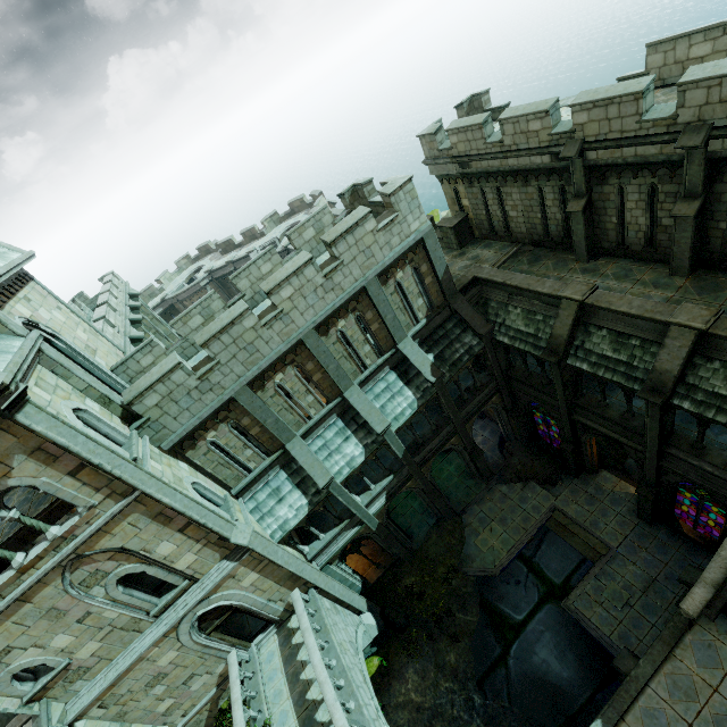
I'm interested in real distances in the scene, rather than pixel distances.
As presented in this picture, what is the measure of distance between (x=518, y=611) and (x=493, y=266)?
16489 millimetres

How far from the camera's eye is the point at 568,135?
12.7 m

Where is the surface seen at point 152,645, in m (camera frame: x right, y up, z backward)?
(-7.03, -9.42, -12.12)

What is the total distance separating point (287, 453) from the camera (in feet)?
50.6

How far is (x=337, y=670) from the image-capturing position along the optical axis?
487 inches

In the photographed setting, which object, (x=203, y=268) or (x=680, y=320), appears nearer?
(x=680, y=320)

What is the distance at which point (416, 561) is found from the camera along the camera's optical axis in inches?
792

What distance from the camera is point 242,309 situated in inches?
475

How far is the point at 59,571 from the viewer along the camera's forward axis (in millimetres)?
9859

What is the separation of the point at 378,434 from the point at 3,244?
15.9m

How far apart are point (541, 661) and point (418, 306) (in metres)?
16.2

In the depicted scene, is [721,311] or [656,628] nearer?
[721,311]

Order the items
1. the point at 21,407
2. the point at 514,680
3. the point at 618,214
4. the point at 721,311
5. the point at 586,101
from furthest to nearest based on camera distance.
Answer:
the point at 514,680
the point at 618,214
the point at 586,101
the point at 721,311
the point at 21,407

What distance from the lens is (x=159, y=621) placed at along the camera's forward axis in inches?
475

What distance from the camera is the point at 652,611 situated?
48.8 ft

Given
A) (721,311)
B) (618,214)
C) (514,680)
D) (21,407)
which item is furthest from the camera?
(514,680)

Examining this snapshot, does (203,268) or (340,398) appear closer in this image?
(340,398)

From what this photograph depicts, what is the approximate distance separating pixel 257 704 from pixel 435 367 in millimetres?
14169

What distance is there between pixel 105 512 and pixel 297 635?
9191 millimetres

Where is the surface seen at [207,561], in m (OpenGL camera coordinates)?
(-5.27, -6.69, -12.27)

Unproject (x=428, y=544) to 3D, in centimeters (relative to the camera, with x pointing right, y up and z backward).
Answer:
(366, -1016, -2038)

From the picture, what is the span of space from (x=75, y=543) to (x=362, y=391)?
10.7 metres

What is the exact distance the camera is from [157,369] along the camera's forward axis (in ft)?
38.4
